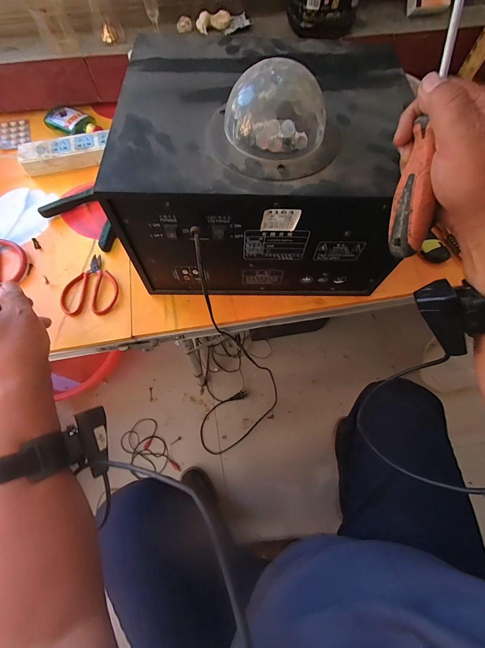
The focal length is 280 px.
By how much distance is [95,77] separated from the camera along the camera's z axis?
0.543 metres

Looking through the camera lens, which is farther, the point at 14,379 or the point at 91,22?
the point at 91,22

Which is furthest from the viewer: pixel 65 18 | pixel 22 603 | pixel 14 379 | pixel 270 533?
pixel 270 533

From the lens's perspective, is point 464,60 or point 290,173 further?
point 464,60

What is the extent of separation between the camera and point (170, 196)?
264 mm

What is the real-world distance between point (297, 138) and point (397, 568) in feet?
1.329

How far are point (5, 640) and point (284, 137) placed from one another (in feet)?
1.412

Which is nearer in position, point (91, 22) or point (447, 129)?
point (447, 129)

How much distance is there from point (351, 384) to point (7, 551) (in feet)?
2.877

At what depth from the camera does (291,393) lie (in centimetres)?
88.5

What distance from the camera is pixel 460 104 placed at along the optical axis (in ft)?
0.635

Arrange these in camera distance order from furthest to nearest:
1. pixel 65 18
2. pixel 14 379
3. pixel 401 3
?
pixel 401 3 → pixel 65 18 → pixel 14 379

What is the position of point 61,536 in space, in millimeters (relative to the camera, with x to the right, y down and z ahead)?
(-148, 174, 230)

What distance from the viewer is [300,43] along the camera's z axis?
0.369 metres

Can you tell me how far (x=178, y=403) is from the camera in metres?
0.885

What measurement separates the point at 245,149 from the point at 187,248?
0.120 meters

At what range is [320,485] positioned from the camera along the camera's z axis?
80.1 centimetres

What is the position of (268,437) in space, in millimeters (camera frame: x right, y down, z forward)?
(79, 346, 858)

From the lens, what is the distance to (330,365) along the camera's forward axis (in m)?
0.931

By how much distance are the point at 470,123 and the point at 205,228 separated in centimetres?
22.8

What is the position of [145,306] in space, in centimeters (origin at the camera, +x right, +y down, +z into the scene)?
(-14.7, -2.6, 42.2)

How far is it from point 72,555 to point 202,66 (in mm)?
520

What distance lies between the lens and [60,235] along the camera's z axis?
47.0 centimetres
